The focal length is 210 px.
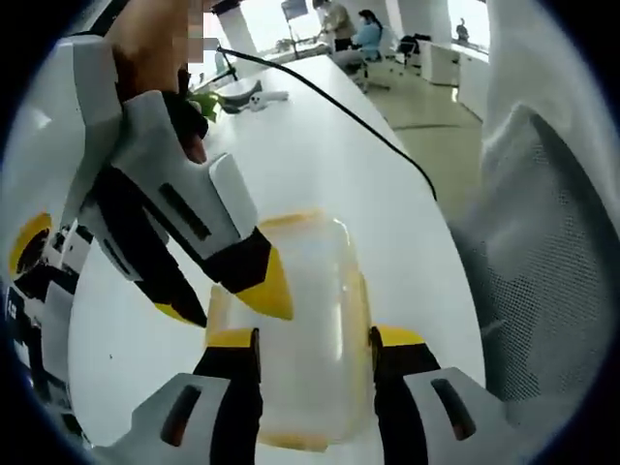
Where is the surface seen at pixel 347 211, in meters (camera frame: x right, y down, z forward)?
(0.040, -0.028, 0.255)

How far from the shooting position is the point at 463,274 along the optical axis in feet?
0.576

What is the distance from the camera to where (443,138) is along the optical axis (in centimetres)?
147.7

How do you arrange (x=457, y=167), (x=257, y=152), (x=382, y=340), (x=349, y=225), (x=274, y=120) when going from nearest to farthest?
1. (x=382, y=340)
2. (x=349, y=225)
3. (x=257, y=152)
4. (x=274, y=120)
5. (x=457, y=167)

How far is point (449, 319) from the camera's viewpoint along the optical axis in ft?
0.514

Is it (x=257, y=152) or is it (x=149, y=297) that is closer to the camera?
(x=149, y=297)

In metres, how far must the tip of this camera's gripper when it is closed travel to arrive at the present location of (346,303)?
0.079

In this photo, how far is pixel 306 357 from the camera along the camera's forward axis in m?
0.171

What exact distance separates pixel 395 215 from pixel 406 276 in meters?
0.078

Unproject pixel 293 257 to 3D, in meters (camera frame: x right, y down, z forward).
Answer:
(-0.026, 0.027, 0.236)

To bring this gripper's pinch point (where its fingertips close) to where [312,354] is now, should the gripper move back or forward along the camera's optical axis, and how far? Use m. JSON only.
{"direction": "forward", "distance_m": 0.048}

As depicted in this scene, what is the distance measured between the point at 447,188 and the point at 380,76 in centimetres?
285.6

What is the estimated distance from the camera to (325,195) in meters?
0.279

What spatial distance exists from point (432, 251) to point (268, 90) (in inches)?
33.50

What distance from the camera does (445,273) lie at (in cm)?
18.3

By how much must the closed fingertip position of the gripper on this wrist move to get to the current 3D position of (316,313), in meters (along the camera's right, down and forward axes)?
(0.003, 0.029, 0.070)

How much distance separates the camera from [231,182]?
0.215ft

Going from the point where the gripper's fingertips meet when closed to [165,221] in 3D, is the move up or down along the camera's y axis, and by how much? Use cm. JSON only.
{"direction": "up", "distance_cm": 5.5}

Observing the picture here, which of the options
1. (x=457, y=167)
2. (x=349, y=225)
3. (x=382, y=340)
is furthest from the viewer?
(x=457, y=167)

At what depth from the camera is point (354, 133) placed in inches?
13.93

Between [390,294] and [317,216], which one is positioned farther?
[317,216]

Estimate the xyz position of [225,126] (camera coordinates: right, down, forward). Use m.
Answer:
(-0.292, -0.347, 0.555)

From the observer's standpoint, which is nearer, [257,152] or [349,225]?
[349,225]

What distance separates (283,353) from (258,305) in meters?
0.118

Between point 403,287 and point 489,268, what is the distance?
4.16 inches

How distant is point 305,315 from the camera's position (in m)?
0.196

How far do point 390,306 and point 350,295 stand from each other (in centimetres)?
4.2
